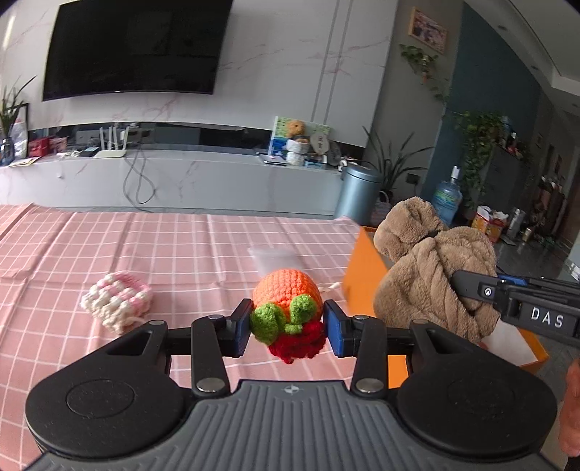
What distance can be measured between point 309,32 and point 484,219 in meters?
2.297

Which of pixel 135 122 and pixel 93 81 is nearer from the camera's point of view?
pixel 93 81

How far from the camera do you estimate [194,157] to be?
5.004 feet

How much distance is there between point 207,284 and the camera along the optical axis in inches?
16.17

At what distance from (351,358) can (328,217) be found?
160.2 centimetres

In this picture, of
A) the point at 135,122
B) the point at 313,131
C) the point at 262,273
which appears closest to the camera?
the point at 262,273

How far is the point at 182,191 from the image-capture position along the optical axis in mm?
1521

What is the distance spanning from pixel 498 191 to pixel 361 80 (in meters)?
1.945

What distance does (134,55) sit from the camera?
112.3cm

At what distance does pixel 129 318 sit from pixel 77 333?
0.287ft

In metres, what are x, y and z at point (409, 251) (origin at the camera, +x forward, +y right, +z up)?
(0.200, 0.093, -0.008)

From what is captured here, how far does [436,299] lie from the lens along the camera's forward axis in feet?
0.541

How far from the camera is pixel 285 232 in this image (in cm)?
62.4

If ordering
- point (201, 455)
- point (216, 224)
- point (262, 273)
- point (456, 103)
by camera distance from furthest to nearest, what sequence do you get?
1. point (456, 103)
2. point (216, 224)
3. point (262, 273)
4. point (201, 455)

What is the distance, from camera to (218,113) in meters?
1.583

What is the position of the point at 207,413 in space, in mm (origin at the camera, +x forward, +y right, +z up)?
(51, -19, -40)

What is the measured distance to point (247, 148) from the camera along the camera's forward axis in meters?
1.771

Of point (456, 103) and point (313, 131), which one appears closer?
point (313, 131)

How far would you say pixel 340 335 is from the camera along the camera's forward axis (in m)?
0.104

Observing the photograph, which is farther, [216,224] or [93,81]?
[93,81]

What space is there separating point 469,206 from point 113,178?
121.05 inches

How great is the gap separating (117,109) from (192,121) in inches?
21.32

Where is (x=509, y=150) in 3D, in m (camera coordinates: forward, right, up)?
(2.148, 2.441, 1.027)
